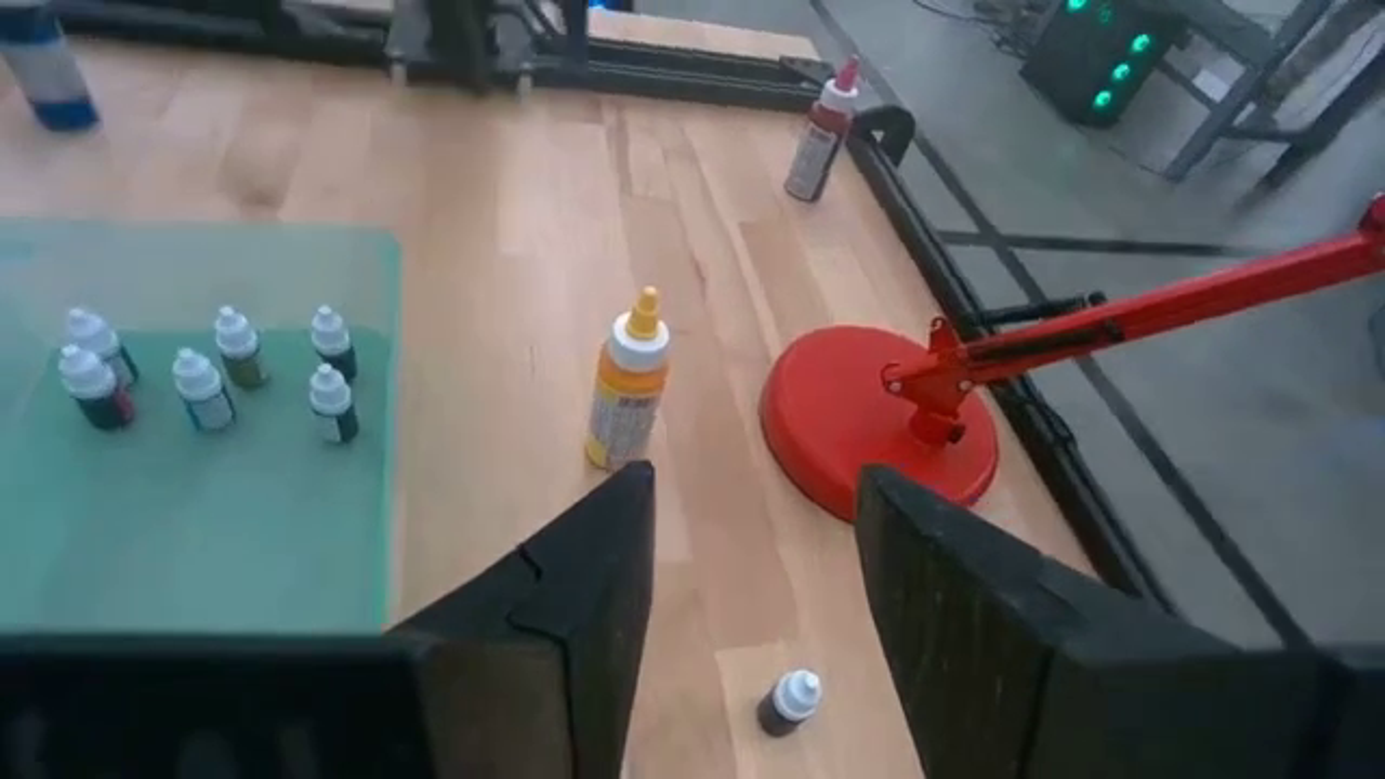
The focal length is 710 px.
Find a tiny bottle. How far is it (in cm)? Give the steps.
Pixel: (632, 366)
Edges: (598, 373), (662, 383)
Apparent span = √((662 − 598)² + (383 − 373)²) = 65 px
True span ≈ 3.1 cm
Distance from the camera = focal length × true span ÷ apparent span = 710 × 3.1 ÷ 65 = 33.9 cm
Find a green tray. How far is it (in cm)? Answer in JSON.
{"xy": [185, 531], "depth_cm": 32.0}
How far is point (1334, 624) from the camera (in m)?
1.597
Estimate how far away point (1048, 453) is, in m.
0.454
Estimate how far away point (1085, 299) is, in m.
0.361
